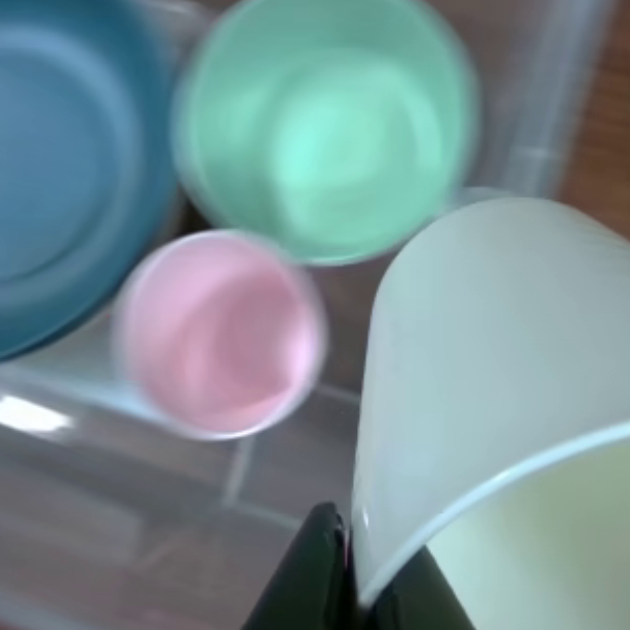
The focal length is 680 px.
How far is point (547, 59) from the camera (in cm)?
34.3
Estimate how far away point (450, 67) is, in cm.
27.6
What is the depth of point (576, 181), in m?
0.34
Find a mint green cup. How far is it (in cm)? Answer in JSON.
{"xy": [327, 98], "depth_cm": 32.3}
